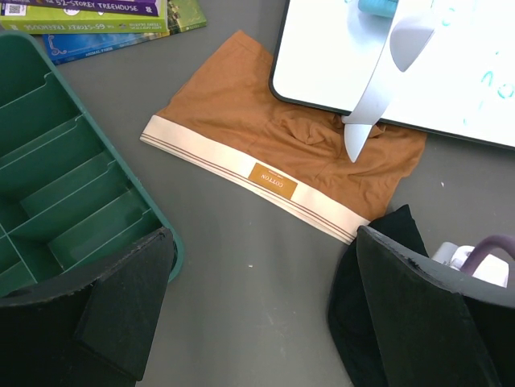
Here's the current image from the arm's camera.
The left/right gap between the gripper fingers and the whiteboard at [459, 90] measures 10 inches to the right.
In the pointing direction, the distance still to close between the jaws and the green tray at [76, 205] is 4 inches.
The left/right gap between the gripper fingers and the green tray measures 8 inches to the left.
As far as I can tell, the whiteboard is 15 inches from the camera.
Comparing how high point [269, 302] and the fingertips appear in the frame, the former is lower.
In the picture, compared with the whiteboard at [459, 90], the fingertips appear lower.
